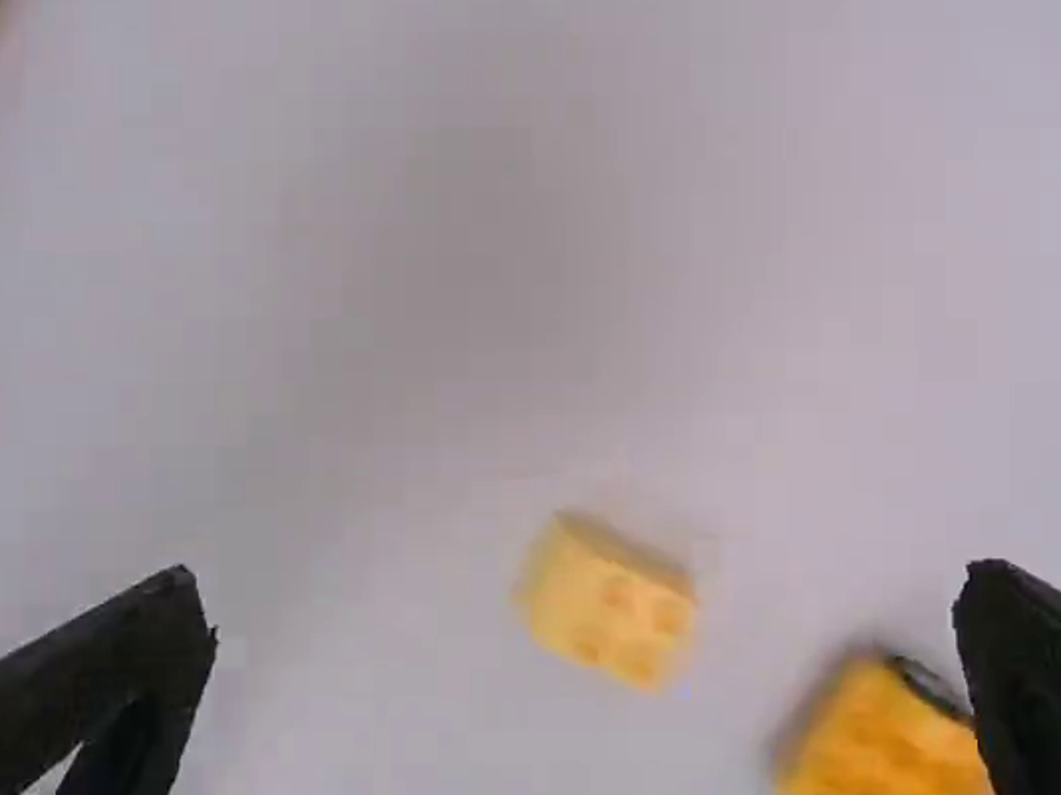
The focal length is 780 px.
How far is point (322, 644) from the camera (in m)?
0.248
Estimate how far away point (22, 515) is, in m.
0.245
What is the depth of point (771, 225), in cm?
23.8
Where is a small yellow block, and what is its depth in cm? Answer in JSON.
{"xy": [606, 605], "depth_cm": 22.5}
